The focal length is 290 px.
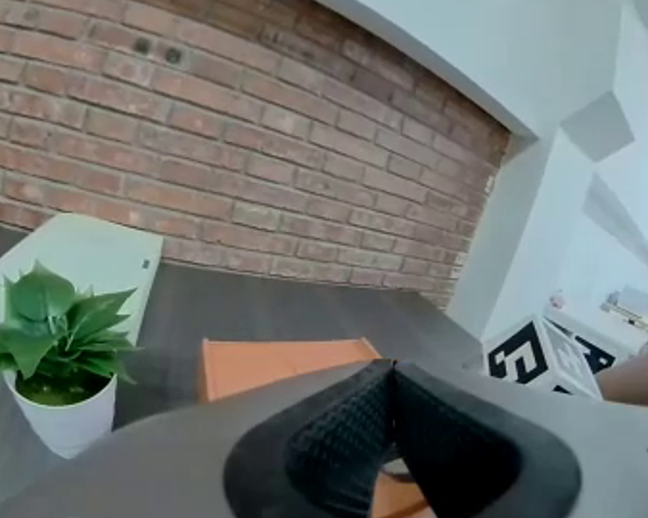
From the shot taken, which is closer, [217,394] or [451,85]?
[217,394]

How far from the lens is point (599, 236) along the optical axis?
1.526 m

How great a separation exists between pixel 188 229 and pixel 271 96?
0.364 metres

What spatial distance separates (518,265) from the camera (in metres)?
0.886

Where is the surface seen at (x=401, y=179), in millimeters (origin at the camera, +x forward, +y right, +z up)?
(824, 228, 239)

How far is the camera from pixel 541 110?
0.732 m

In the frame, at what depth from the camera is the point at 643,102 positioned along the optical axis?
2.101ft

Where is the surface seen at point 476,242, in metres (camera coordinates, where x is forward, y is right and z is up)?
(1.026, 0.590, 0.054)

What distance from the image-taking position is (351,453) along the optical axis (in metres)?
0.083

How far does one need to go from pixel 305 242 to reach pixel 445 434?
0.738 m

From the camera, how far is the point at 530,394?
71mm

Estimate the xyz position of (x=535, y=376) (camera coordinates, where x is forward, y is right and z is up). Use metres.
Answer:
(0.156, 0.136, -0.084)

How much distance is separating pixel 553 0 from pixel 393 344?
1.245m

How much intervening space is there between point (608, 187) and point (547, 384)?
163.4 cm

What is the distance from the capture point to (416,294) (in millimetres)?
979

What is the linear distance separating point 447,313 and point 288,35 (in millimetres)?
1110

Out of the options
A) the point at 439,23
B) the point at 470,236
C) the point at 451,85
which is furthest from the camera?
the point at 470,236

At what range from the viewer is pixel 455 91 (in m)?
0.751

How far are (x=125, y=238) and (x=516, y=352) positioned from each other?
69.6 cm

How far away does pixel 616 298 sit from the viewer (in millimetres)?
2013

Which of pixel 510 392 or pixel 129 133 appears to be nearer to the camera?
pixel 510 392

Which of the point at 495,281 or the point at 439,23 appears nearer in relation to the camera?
the point at 439,23

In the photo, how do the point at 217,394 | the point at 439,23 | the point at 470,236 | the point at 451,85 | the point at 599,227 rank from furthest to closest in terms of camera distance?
the point at 599,227, the point at 470,236, the point at 451,85, the point at 439,23, the point at 217,394
